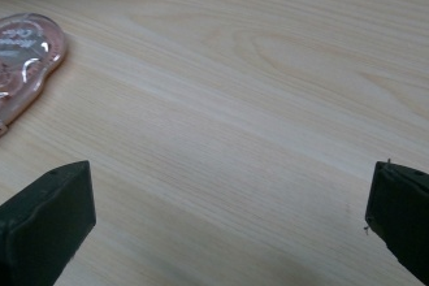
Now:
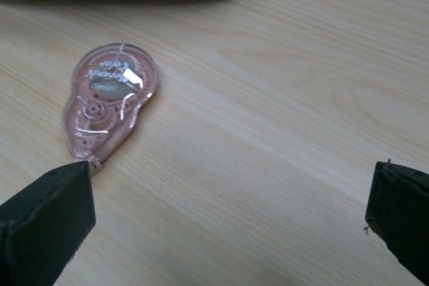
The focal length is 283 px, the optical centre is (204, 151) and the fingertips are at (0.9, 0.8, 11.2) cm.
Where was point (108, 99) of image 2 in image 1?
[10, 64]
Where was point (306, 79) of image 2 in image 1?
[211, 35]
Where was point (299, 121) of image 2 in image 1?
[203, 71]
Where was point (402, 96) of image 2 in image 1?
[300, 42]
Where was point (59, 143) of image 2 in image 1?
out of view
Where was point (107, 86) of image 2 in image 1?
[9, 52]
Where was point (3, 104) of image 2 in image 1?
out of view
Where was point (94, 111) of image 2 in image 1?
out of view
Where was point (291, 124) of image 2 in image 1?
[195, 74]
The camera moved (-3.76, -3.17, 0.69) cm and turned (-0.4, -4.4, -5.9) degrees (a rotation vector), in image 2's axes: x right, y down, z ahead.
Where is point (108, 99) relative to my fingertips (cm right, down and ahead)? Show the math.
In image 1: (10, 64)
Lens distortion: small
With the camera's turn undone = (10, 64) rotated by (0.4, 4.4, 5.9) degrees = (49, 48)
Disparity in x = 49 - 108 = -59 px
Pixels from centre = 49 - 204 = -155 px
Depth = (focal length * move right - pixels from centre * move ahead) / disparity = (283 * (-3.76) - (-155) * 0.69) / (-59) = (-1064.08 - (-106.95)) / (-59) = -957.13 / (-59) = 16.2 cm
Right of the camera = (x - centre x) * depth / focal length = (108 - 204) * 16.2 / 283 = -5.5 cm
Down from the camera = (y - centre y) * depth / focal length = (99 - 151) * 16.2 / 283 = -3.0 cm
From the fingertips = (right, down, depth) - fingertips = (-5.5, -3.0, 16.2) - (0.9, 0.8, 11.2) = (-6.4, -3.8, 5.0) cm
Would the fingertips close on that exact spot? no
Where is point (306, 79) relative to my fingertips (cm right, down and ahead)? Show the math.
In image 1: (211, 35)
Lens distortion: small
With the camera's turn undone = (211, 35) rotated by (0.4, 4.4, 5.9) degrees = (245, 34)
Disparity in x = 245 - 306 = -61 px
Pixels from centre = 245 - 204 = 41 px
Depth = (focal length * move right - pixels from centre * move ahead) / disparity = (283 * (-3.76) - 41 * 0.69) / (-61) = (-1064.08 - 28.29) / (-61) = -1092.37 / (-61) = 17.9 cm
Right of the camera = (x - centre x) * depth / focal length = (306 - 204) * 17.9 / 283 = 6.5 cm
Down from the camera = (y - centre y) * depth / focal length = (79 - 151) * 17.9 / 283 = -4.6 cm
From the fingertips = (right, down, depth) - fingertips = (6.5, -4.6, 17.9) - (0.9, 0.8, 11.2) = (5.6, -5.4, 6.7) cm
Would the fingertips close on that exact spot? no
